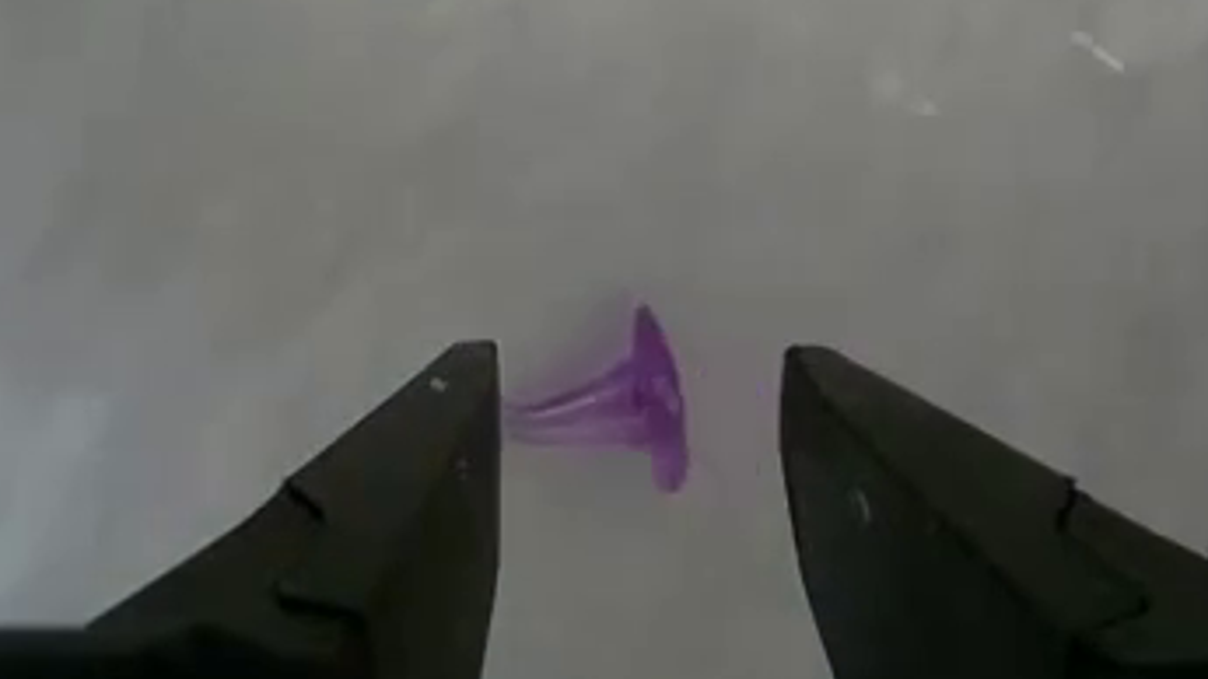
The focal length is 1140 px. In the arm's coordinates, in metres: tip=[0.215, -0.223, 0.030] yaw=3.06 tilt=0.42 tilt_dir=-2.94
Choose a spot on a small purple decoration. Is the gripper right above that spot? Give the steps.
Small purple decoration: at (621, 411)
Where the gripper would land: (516, 293)
Gap right in the picture ≈ 0.015 m
Gap up in the picture ≈ -0.018 m
Picture right, in the arm's axes = (cos(yaw), sin(yaw)) = (cos(3.06), sin(3.06)) = (-0.997, 0.082)
Picture up, in the arm's axes = (-sin(yaw), cos(yaw)) = (-0.082, -0.997)
Move = gap right × picture right + gap up × picture up = 0.015 × (-0.997, 0.082) + (-0.018) × (-0.082, -0.997) = (-0.013, 0.019) m
Target = tip + move = (0.215, -0.223) + (-0.013, 0.019) = (0.202, -0.204) m
Length of the move = √((-0.013)² + 0.019²) = 0.023 m
Lined up (within 0.02 m)? 0.023 ≥ 0.02, so no
